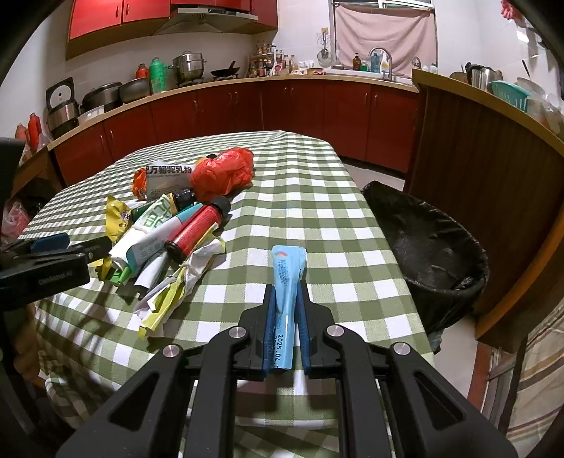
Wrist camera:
Determine the distance from the surface at (190, 330) to the surface at (278, 235).
(1) 5.7 cm
(2) 9.7 cm
2
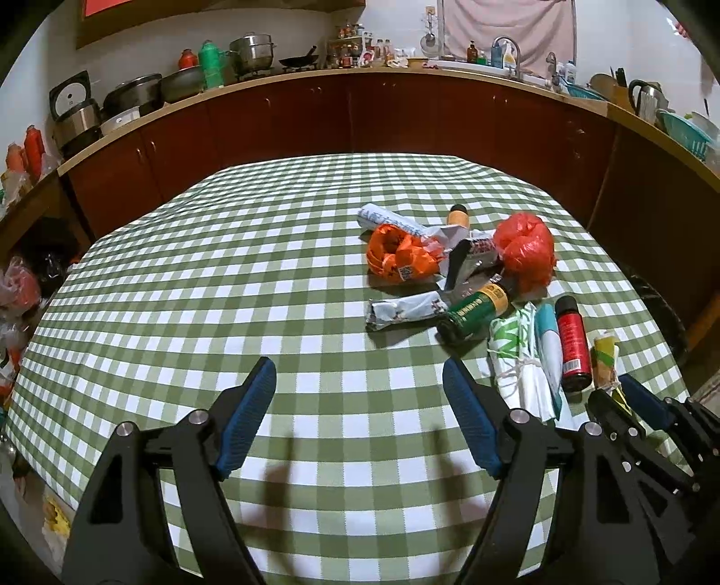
Determine the distance from the surface at (194, 239) to the surface at (486, 290).
(1) 17.1 cm
(2) 59.7 cm
(3) 31.9 cm
(4) 111.6 cm
3
